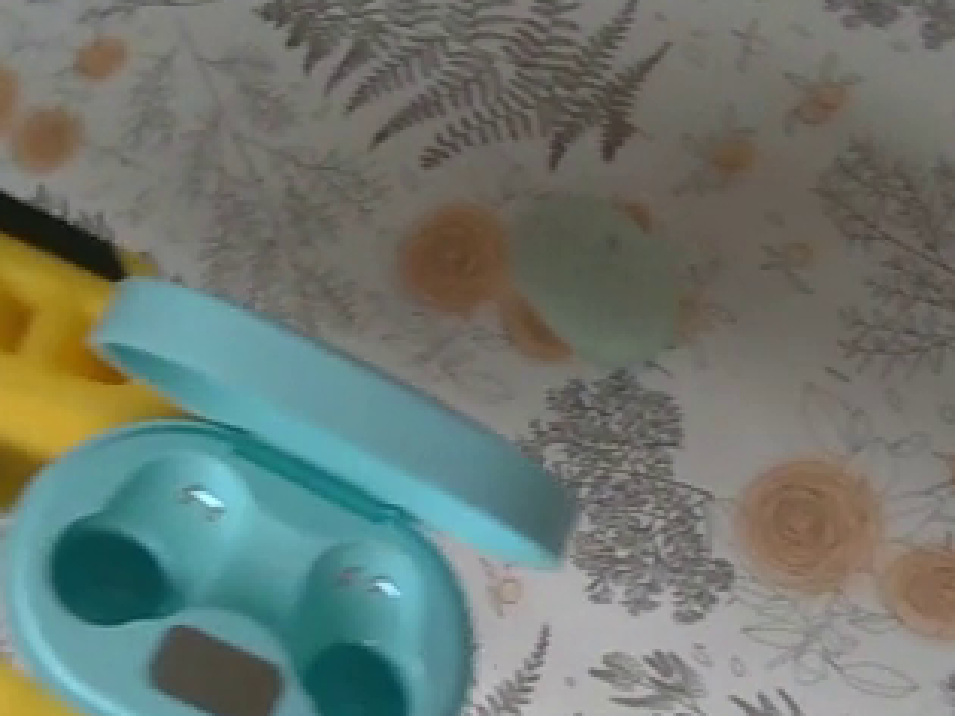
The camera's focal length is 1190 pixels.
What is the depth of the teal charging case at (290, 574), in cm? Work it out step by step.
True span ≈ 5.7 cm
Edges: (58, 458), (470, 664)
Span in the image = √((470 − 58)² + (664 − 458)²) = 461 px
Distance from the camera = focal length × true span / span in the image = 1190 × 5.7 / 461 = 14.7 cm
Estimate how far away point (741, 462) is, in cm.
36.3
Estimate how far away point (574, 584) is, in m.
0.362
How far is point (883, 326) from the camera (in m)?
0.366
